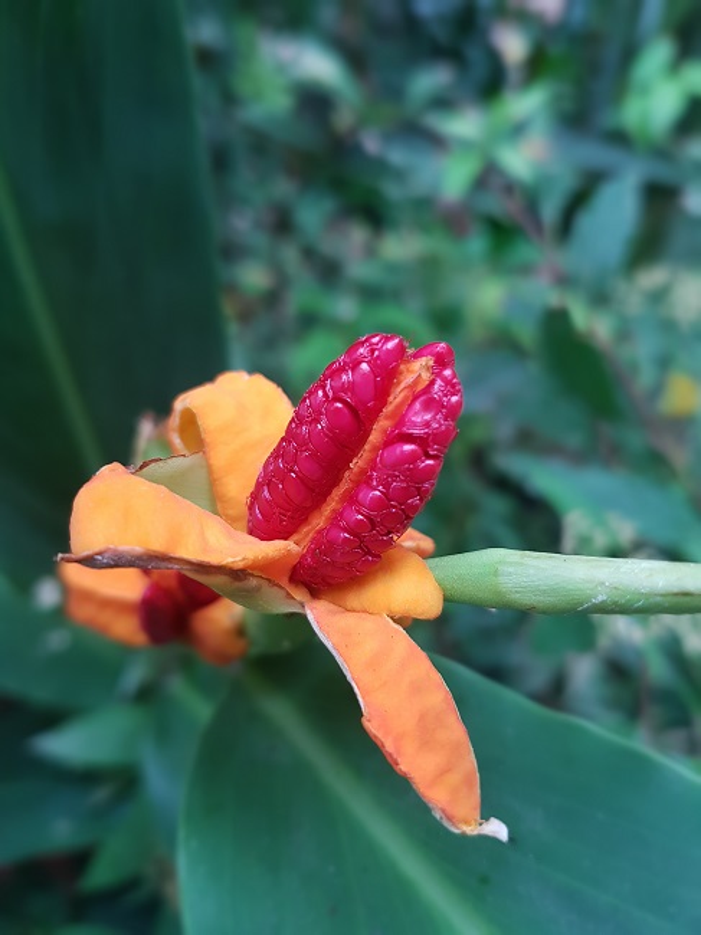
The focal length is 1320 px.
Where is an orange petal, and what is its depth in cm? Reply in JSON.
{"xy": [405, 711], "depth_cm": 12.4}
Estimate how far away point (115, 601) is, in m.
0.171
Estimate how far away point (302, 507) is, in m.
0.139
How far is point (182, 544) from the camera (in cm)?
12.7
